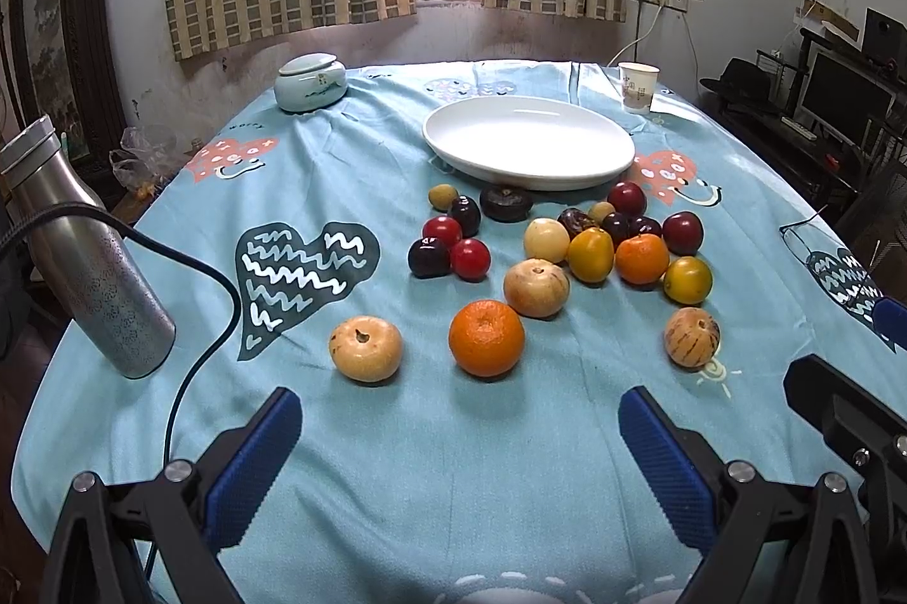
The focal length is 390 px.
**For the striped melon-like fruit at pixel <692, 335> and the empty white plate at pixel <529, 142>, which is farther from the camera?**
The empty white plate is farther.

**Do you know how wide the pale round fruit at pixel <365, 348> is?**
Roughly 4.6 cm.

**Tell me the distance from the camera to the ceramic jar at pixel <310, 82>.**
Roughly 57.6 cm from the viewpoint.

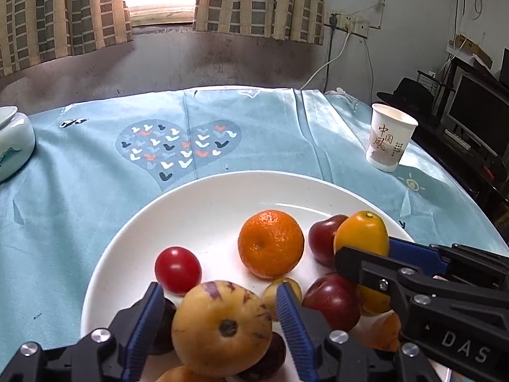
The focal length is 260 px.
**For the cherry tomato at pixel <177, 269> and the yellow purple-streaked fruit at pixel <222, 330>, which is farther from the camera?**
The cherry tomato is farther.

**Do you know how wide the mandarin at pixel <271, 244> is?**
Roughly 4.5 cm.

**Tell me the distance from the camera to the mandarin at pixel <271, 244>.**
Roughly 15.9 cm from the viewpoint.

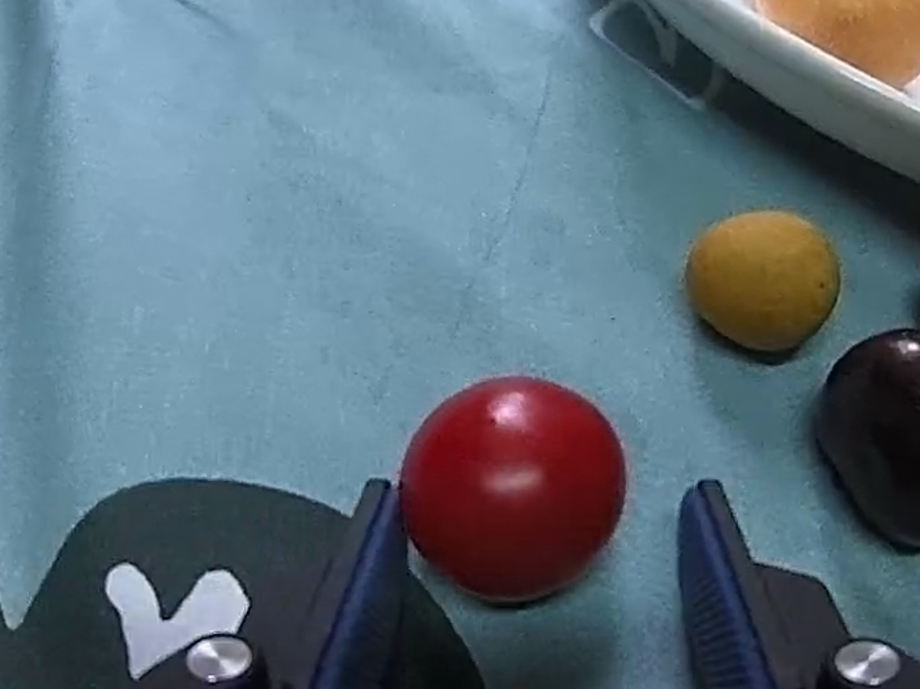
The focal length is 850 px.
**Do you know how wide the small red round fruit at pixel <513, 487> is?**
Roughly 3.0 cm.

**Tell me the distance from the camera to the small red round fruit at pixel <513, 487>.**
Roughly 10.8 cm from the viewpoint.

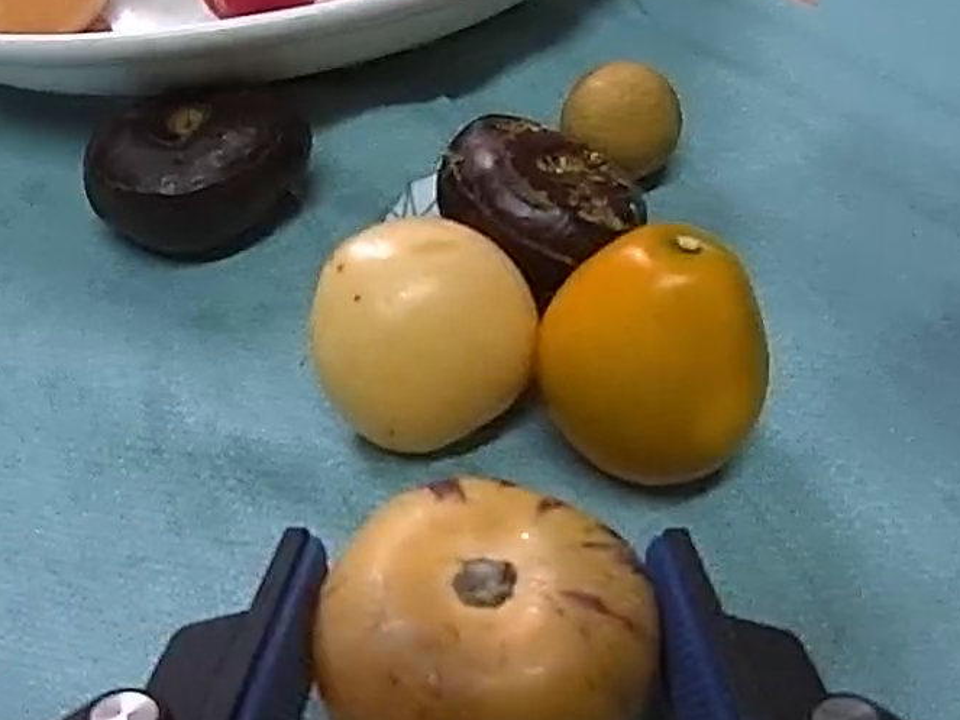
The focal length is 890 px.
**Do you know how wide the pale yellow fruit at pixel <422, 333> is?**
Roughly 3.7 cm.

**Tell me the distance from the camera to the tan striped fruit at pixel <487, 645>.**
Roughly 9.8 cm from the viewpoint.

